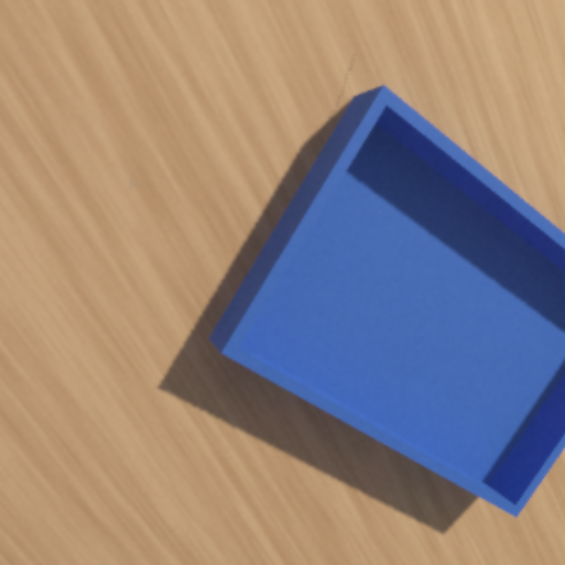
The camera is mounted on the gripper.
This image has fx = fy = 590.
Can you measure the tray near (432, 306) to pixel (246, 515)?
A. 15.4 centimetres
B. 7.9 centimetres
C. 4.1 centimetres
B.
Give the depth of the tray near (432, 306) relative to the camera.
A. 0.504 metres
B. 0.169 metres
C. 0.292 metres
B.
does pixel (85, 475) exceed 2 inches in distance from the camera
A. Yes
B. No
A.
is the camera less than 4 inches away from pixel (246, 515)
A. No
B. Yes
A.
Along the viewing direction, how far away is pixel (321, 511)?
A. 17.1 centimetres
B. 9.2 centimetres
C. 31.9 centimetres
A.
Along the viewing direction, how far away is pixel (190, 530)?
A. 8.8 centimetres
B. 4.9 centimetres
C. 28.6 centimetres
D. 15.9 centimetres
D.
